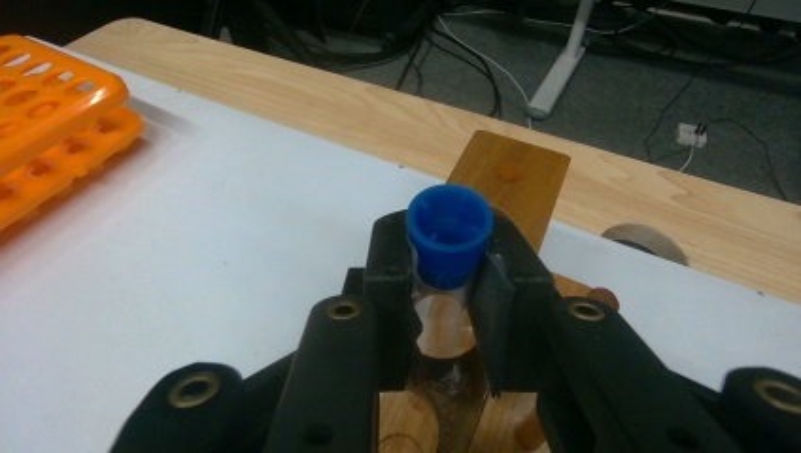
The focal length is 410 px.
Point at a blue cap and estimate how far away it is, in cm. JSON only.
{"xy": [448, 214], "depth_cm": 7.2}
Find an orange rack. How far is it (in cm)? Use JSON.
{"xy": [68, 123], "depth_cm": 23.1}
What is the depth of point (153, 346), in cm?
19.3
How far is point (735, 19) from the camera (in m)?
1.523
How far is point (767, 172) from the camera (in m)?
1.125
